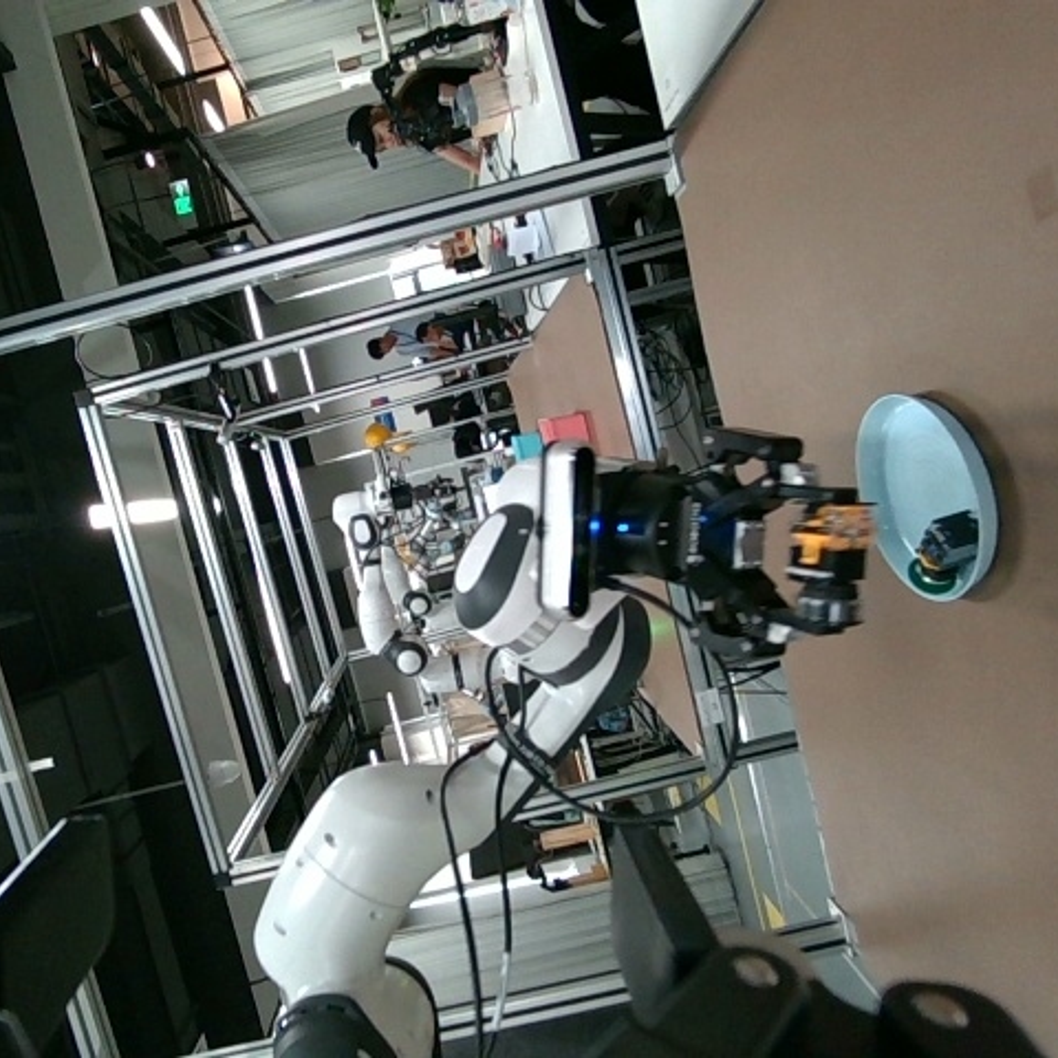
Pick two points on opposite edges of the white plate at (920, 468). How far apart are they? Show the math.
Real size ≈ 17.8 cm
Edge pixels: (894, 395), (962, 593)
Size in the image = sqrt((962 - 894)^2 + (593 - 395)^2) = 209 px
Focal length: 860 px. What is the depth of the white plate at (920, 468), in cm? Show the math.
Distance from the camera = focal length * real size / size in the image = 860 * 17.8 / 209 = 73.2 cm
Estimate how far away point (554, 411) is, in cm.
308.8
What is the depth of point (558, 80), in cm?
185.8
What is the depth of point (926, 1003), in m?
0.10
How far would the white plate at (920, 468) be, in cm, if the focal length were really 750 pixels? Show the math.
Distance from the camera = focal length * real size / size in the image = 750 * 17.8 / 209 = 63.9 cm
